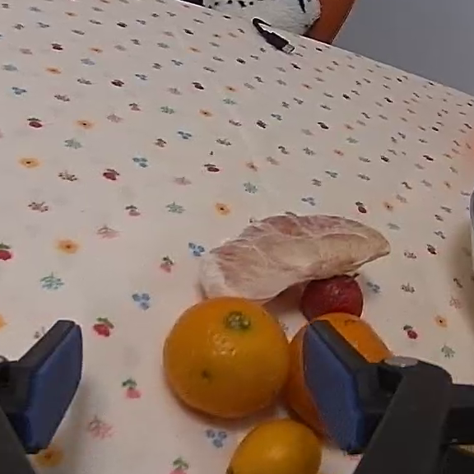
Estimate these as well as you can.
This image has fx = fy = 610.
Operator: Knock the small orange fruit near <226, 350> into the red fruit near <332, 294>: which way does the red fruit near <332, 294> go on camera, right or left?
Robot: right
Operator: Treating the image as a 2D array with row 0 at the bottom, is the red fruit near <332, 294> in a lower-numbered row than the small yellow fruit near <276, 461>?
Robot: no
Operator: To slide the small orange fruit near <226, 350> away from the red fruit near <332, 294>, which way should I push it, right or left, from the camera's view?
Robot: left
